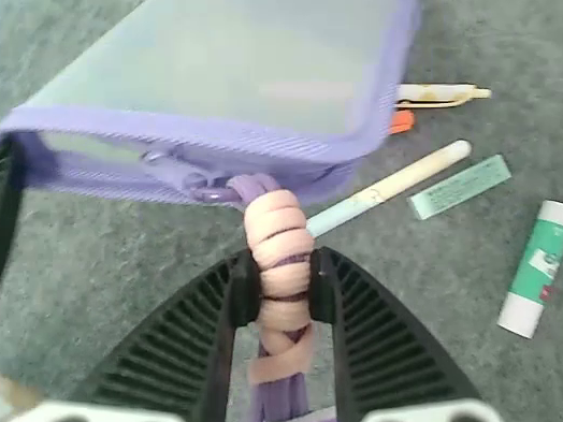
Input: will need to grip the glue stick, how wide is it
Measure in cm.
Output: 2.1 centimeters
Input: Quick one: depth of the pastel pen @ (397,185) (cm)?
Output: 30.7 centimeters
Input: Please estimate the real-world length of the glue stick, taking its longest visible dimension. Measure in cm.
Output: 8.3 centimeters
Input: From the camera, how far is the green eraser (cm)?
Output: 30.6 centimeters
